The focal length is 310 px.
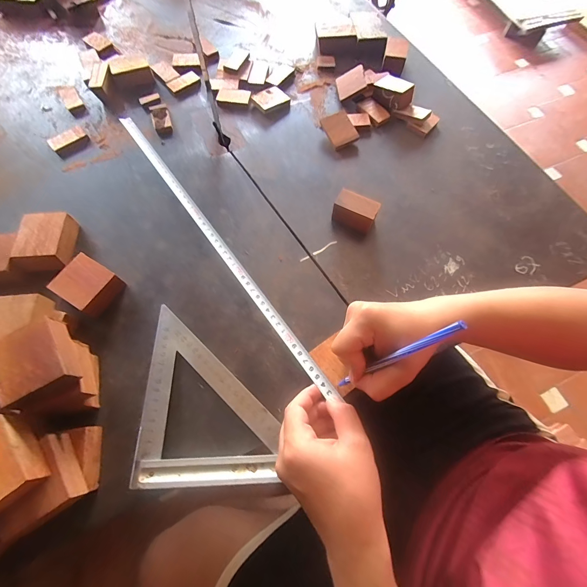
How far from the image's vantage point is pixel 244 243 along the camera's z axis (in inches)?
16.45

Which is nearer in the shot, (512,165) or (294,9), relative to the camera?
(512,165)

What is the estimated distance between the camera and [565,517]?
25.6 centimetres

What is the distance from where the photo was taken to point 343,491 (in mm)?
239

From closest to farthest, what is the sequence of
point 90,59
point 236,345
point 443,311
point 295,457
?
point 295,457
point 443,311
point 236,345
point 90,59

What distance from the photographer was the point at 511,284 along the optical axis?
397 mm

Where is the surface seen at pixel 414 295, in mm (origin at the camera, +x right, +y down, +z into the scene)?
(152, 3, 390)

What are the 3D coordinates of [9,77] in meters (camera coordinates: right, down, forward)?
(-0.508, -0.385, 0.554)

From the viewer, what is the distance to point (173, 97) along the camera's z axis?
533 mm

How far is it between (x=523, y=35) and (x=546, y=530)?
277.0cm

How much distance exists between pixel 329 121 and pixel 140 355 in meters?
0.43

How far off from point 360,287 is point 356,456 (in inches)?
7.97

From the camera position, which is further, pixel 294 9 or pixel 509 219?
pixel 294 9

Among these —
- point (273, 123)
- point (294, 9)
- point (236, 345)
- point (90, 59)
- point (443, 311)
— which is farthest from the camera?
point (294, 9)

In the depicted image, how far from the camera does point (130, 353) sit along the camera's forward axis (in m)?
0.36

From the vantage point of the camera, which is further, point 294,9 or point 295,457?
point 294,9

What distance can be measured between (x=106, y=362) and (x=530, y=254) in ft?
1.80

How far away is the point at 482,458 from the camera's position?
0.39 metres

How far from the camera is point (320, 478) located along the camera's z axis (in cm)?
24.2

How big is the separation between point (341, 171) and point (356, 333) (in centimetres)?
29.9

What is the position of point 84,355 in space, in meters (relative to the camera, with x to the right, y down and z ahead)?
(-0.215, 0.064, 0.318)

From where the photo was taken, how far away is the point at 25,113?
52.0 cm

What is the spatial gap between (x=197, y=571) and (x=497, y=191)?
2.296 ft
